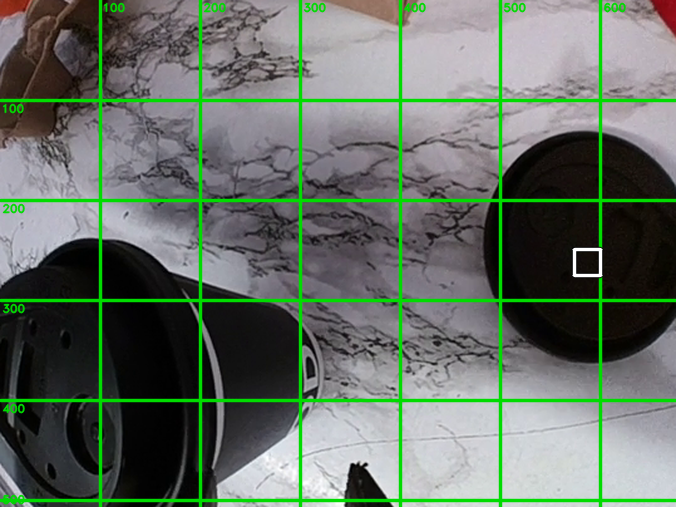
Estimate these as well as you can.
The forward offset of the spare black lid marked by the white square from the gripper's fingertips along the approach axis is 0.05 metres.
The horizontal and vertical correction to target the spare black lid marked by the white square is 0.11 metres right and 0.04 metres up.
